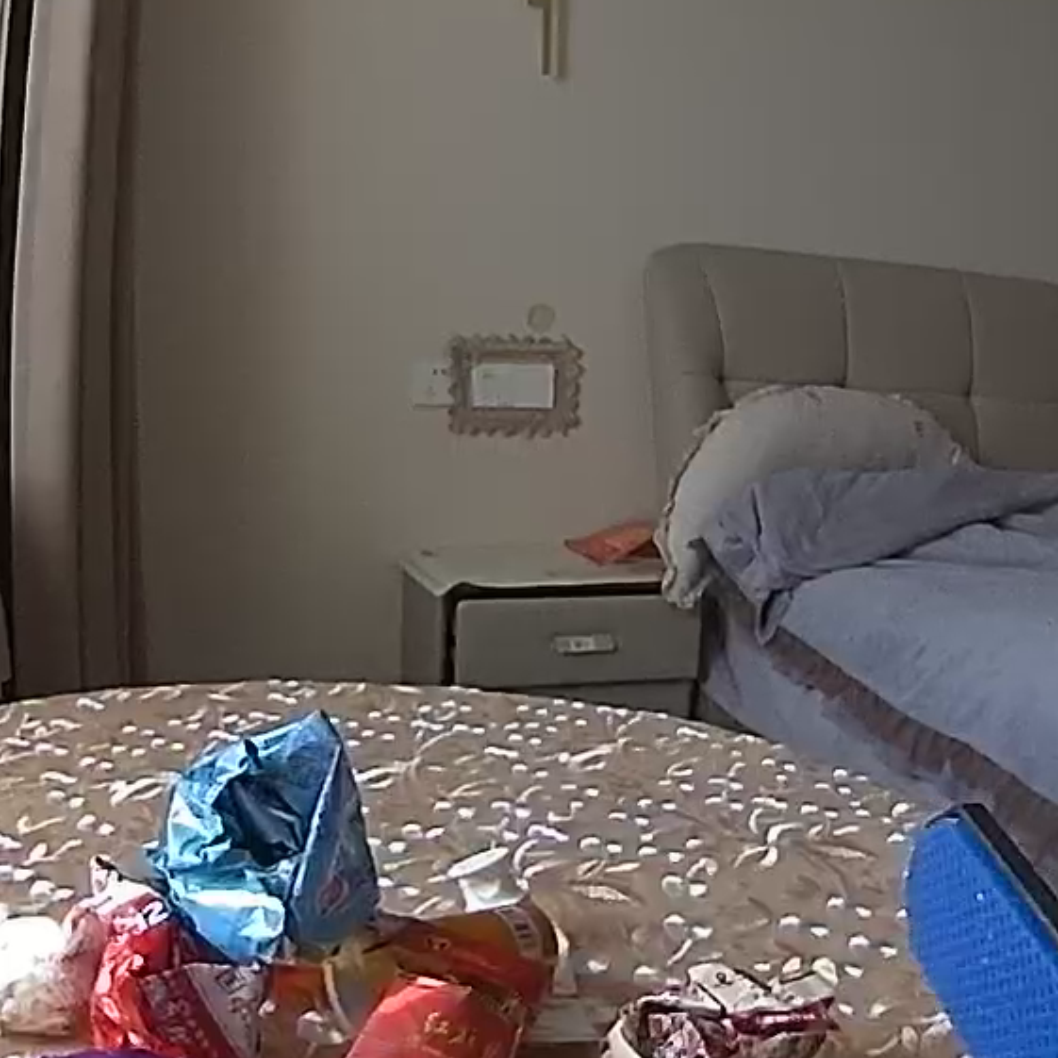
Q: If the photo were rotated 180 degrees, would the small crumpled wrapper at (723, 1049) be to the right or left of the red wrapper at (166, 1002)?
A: left
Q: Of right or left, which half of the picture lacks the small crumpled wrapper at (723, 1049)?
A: left
